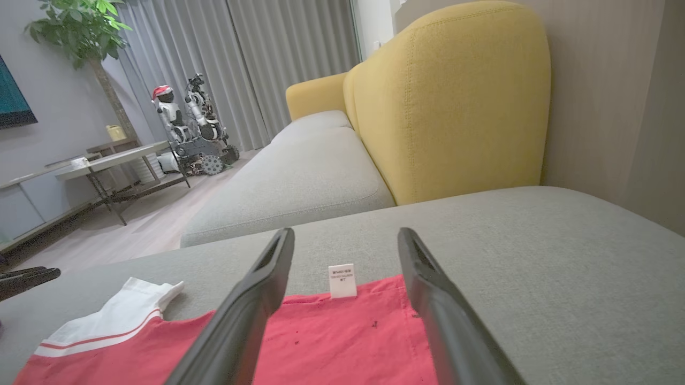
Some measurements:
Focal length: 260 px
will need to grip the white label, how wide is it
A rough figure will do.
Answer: 1 inch
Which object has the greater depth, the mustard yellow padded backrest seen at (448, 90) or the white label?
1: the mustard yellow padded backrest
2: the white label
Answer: 1
